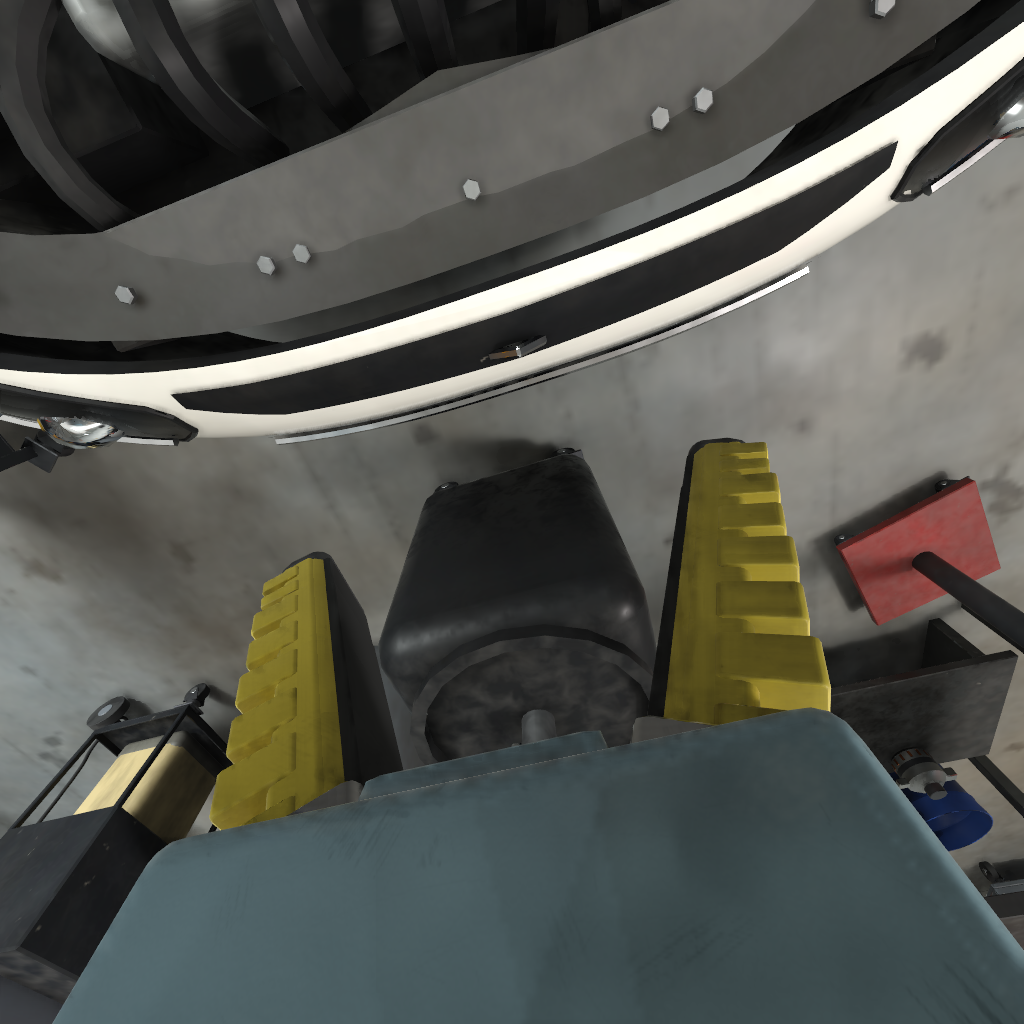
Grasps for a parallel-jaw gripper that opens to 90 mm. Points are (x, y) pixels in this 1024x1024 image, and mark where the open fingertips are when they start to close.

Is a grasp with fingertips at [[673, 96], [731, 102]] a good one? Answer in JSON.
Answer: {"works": true}

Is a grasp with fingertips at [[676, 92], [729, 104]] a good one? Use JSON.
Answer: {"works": true}

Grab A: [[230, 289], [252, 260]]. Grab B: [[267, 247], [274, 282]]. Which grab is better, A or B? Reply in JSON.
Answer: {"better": "B", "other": "misses"}

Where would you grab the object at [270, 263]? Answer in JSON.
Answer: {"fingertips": [[262, 243], [270, 286]]}

